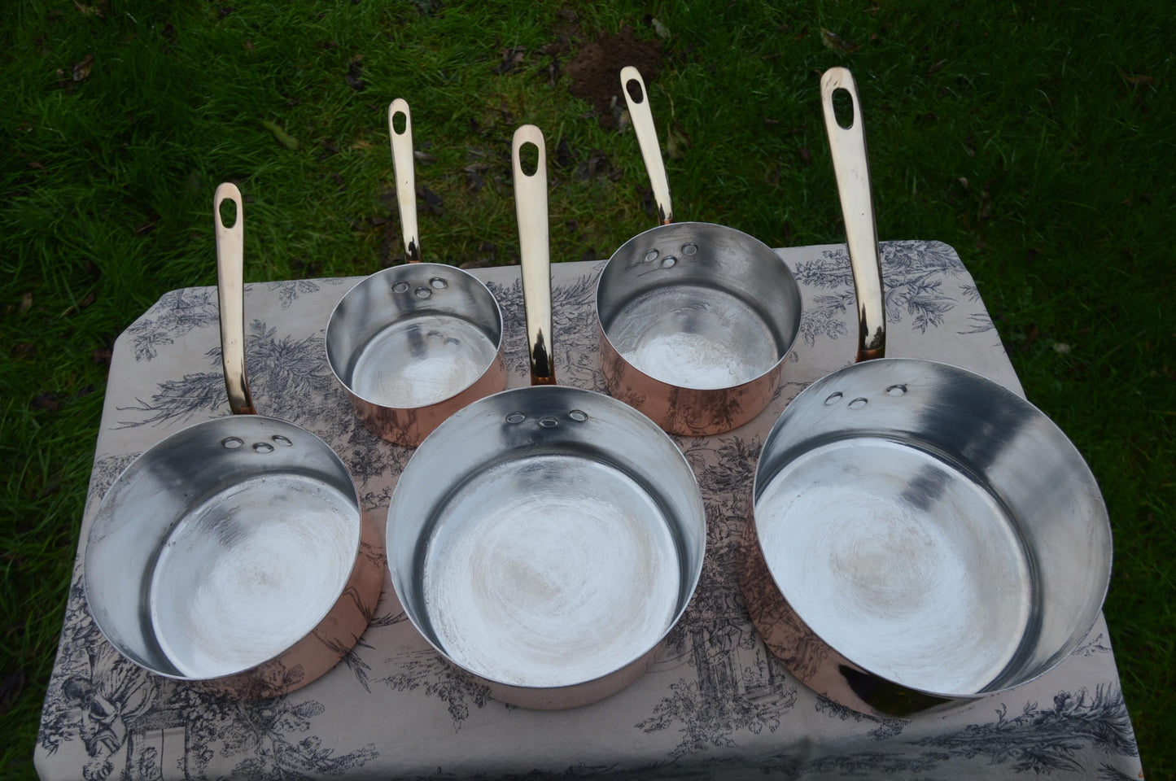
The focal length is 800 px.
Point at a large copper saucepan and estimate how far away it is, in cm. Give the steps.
Pixel: (915, 515)
Edge pixels: (826, 73), (957, 699)
Size in the image = sqrt((957 - 826)**2 + (699 - 73)**2) = 640 px
Actual size ~ 37.3 cm
Depth = focal length * actual size / size in the image = 800 * 37.3 / 640 = 46.6 cm
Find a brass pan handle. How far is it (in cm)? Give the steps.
Pixel: (856, 211)
Edge pixels: (835, 68), (877, 355)
Size in the image = sqrt((877 - 835)**2 + (355 - 68)**2) = 290 px
Actual size ~ 16.9 cm
Depth = focal length * actual size / size in the image = 800 * 16.9 / 290 = 46.6 cm
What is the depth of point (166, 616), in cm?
46.7
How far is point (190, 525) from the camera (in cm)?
49.4
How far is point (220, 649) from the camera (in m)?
0.453
